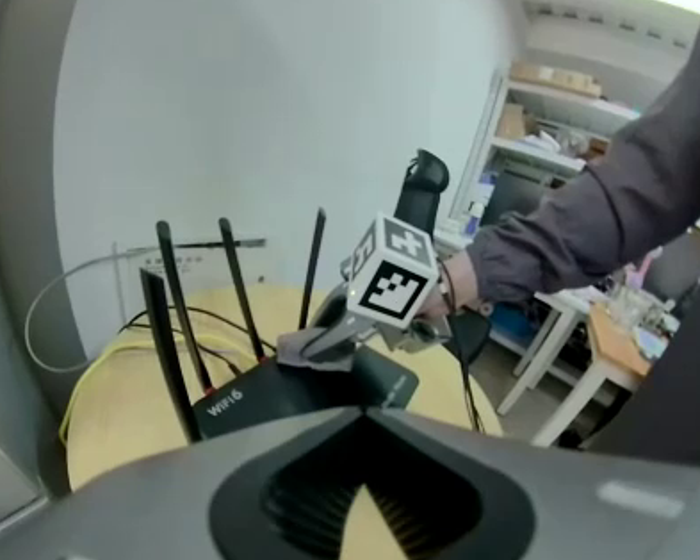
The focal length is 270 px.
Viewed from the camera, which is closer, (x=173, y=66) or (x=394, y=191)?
(x=173, y=66)

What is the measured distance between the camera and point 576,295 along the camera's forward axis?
1.054m

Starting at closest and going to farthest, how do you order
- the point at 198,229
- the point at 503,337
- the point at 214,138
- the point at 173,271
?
the point at 173,271 < the point at 214,138 < the point at 198,229 < the point at 503,337

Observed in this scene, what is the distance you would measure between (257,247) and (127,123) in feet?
1.113

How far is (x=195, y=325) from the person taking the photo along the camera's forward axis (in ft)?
1.326

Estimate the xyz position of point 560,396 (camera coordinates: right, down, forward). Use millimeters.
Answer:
(1556, 862, 1583)

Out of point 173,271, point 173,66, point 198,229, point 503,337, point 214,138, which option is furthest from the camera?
point 503,337

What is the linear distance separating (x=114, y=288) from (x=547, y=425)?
4.193 feet

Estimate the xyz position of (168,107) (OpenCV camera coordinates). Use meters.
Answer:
(-0.293, -0.278, 0.346)

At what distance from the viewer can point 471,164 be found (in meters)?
1.601

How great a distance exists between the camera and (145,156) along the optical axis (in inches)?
14.03

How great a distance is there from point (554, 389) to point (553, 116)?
6.503 feet

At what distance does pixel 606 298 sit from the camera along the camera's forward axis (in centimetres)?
104.5

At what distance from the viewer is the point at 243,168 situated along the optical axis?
491mm

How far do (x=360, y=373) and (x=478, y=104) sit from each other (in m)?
1.715

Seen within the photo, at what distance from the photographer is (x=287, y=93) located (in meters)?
0.476

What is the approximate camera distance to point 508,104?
1.356 metres

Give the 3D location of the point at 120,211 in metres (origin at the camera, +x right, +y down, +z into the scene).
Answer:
(-0.380, -0.115, 0.363)

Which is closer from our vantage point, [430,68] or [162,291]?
[162,291]

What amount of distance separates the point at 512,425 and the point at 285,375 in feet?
5.261

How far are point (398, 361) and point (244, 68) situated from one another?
1.930 feet

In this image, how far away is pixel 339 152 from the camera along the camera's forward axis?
0.642 metres

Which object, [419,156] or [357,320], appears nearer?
[357,320]
